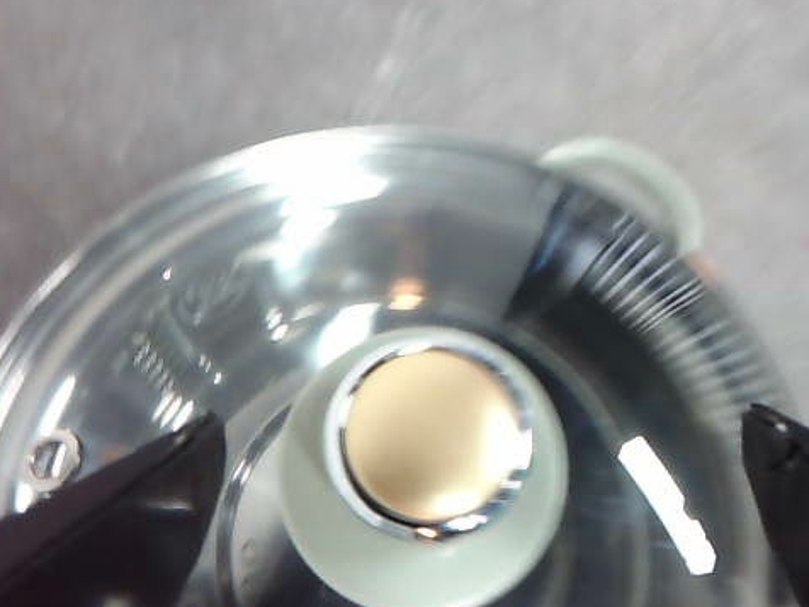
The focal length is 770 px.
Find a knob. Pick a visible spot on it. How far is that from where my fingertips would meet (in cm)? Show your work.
Where the fingertips would meet: at (484, 434), depth ≈ 13.3 cm
Knob: at (434, 465), depth ≈ 16.8 cm
Forward = object depth - fingertip depth = 16.8 - 13.3 = 3.5 cm
Right of the fingertips ≈ -1.1 cm
Down from the fingertips ≈ 1.4 cm
Straight-line distance = √(forward² + right² + down²) = √(3.5² + (-1.1)² + 1.4²) = 3.9 cm
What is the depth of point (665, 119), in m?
0.47
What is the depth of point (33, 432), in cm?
22.1
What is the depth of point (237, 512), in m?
0.31
